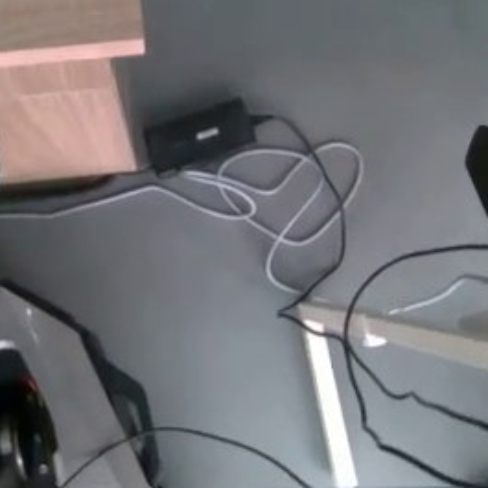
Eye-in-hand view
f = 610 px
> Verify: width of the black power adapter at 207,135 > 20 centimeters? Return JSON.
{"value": false}
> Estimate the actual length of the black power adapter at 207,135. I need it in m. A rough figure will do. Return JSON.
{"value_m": 0.22}
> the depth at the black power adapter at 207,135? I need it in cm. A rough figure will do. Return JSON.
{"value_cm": 121}
